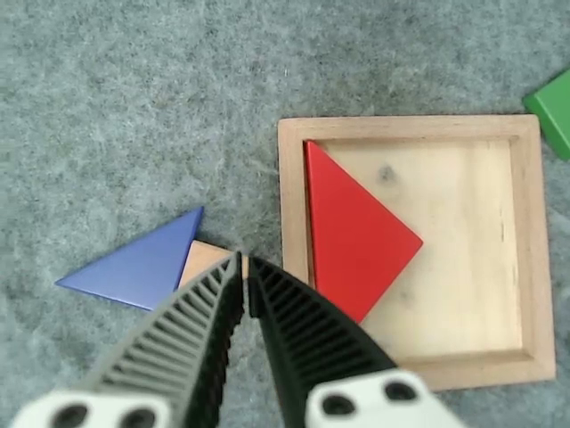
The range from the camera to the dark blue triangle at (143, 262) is 15 cm.
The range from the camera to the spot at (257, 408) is 16 cm.
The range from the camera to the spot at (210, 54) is 16 cm.
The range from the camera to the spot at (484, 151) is 17 cm.
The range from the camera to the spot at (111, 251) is 16 cm.
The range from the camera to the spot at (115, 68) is 16 cm.
